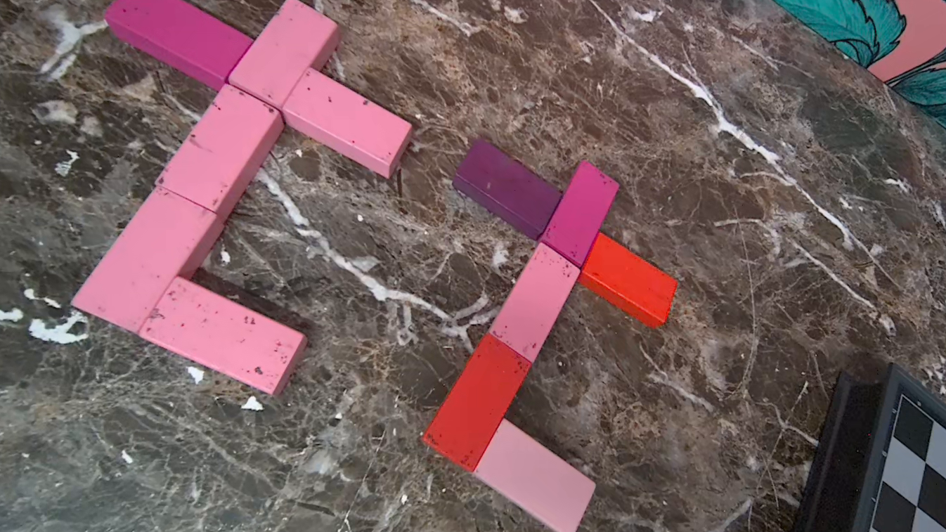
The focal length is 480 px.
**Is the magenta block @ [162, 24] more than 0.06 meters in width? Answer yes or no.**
no

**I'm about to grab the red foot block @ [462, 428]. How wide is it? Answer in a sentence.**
From the image, the width of the red foot block @ [462, 428] is estimated at 0.029 meters.

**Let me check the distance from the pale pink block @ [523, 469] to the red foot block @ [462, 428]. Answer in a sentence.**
Measured in 3D, the distance from the pale pink block @ [523, 469] to the red foot block @ [462, 428] is 0.037 meters.

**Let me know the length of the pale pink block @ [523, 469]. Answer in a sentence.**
The physical length of the pale pink block @ [523, 469] comes to roughly 0.060 meters.

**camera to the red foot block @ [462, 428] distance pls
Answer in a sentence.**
From the lens, the red foot block @ [462, 428] is about 0.238 meters away.

